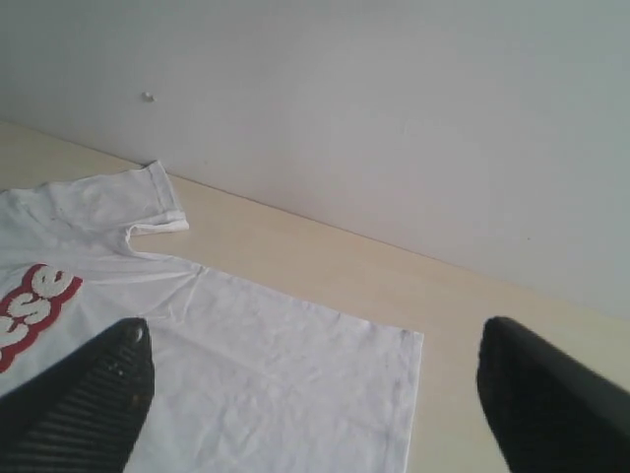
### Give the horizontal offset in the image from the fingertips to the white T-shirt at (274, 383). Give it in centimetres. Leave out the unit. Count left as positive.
4.0

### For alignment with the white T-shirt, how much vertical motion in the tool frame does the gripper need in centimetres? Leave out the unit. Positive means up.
-27.1

